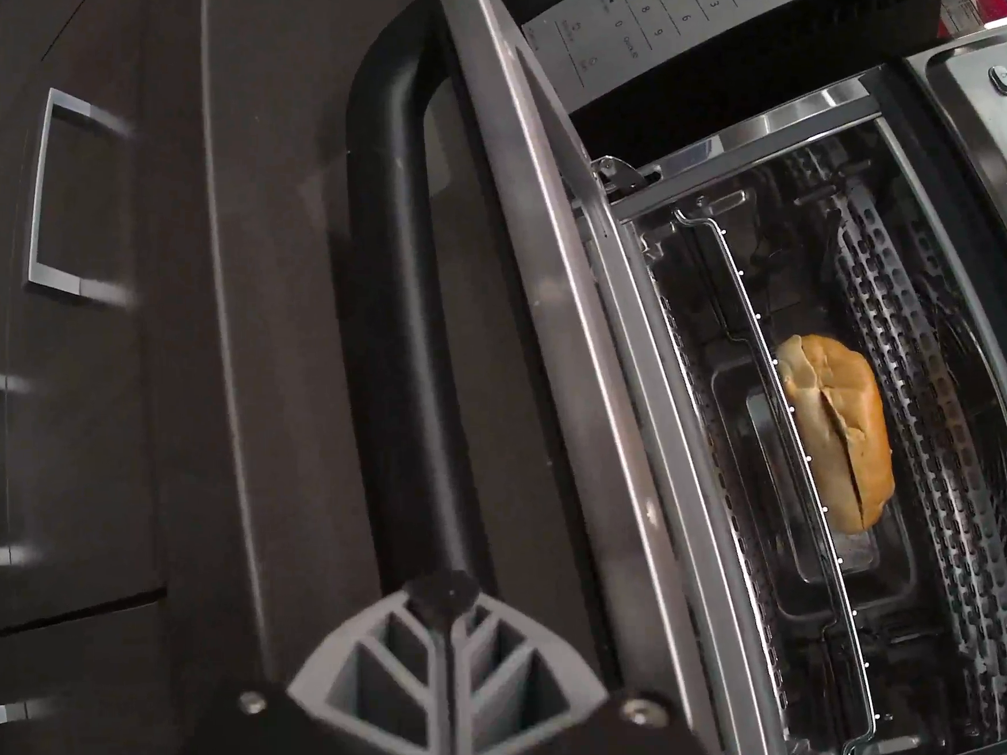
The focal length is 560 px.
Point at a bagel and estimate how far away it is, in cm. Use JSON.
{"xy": [840, 430], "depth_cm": 25.9}
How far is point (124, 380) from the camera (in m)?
0.171
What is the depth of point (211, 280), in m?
0.145
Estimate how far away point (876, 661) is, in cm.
43.5
